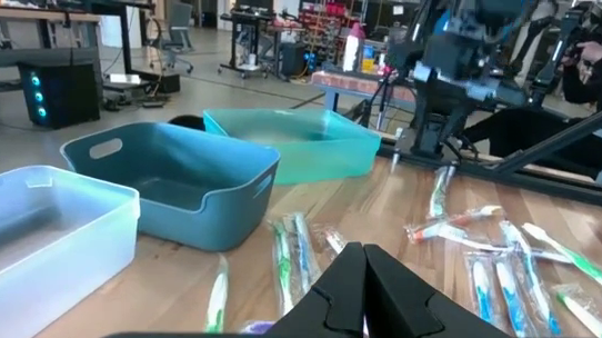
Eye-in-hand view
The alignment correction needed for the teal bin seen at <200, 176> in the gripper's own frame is 18.2 centimetres left and 7.5 centimetres down.
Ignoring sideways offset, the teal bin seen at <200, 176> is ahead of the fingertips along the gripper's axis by 36.8 centimetres.
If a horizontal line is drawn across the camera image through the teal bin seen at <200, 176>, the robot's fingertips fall below it.
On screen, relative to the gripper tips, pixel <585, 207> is higher.
